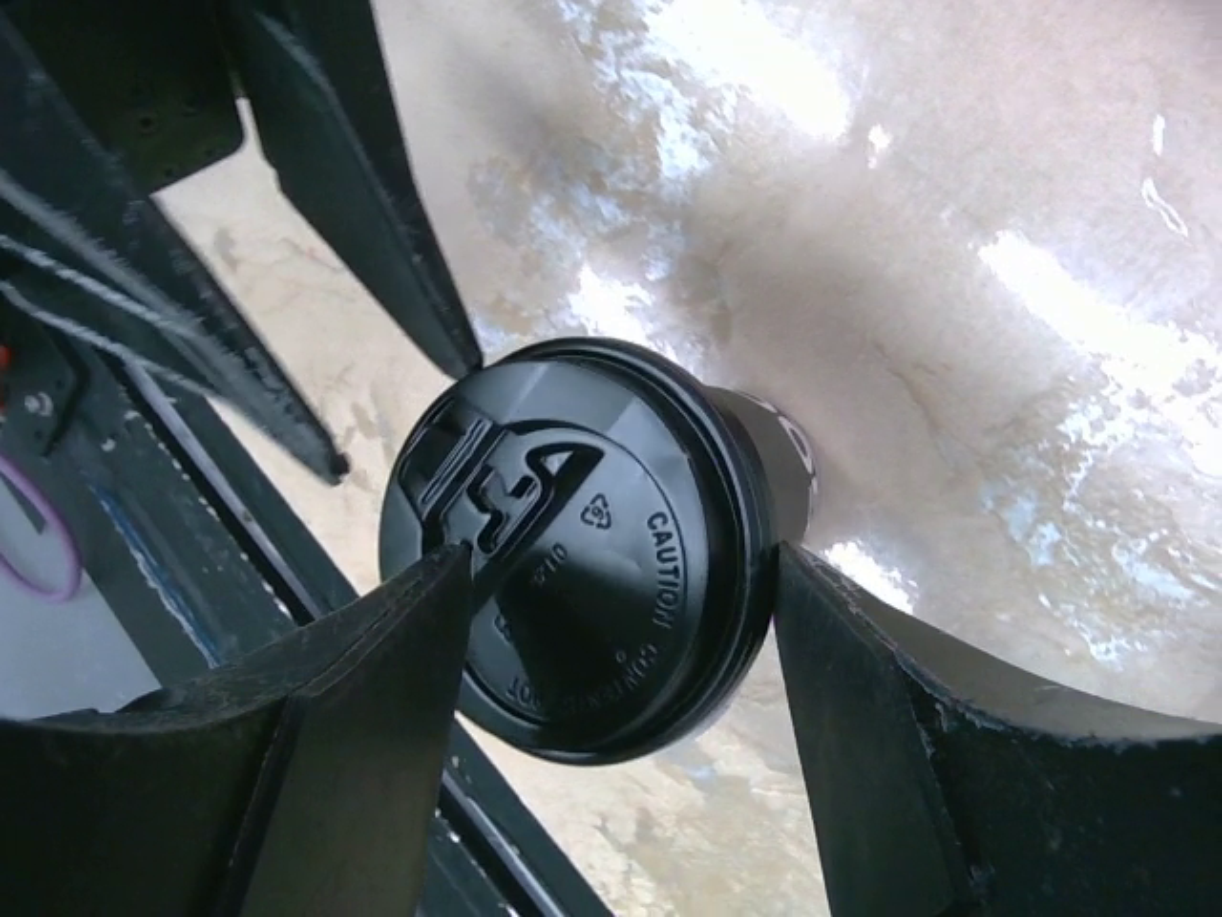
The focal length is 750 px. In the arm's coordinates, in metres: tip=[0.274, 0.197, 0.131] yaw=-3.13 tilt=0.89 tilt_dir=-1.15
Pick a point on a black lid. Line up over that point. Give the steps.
Black lid: at (600, 491)
Where the gripper would land: (618, 560)
Gap right in the image: about -0.002 m
Gap up in the image: about 0.014 m
Image right, in the arm's axes = (cos(yaw), sin(yaw)) = (cos(-3.13), sin(-3.13)) = (-1.000, -0.012)
Image up, in the arm's axes = (-sin(yaw), cos(yaw)) = (0.012, -1.000)
Move = gap right * image right + gap up * image up = -0.002 * (-1.000, -0.012) + 0.014 * (0.012, -1.000) = (0.002, -0.014) m
Target = tip + move = (0.274, 0.197) + (0.002, -0.014) = (0.276, 0.183) m
Length of the move = sqrt(0.002^2 + (-0.014)^2) = 0.014 m
Lined up before the move (within 0.02 m)? 0.014 < 0.02, so yes
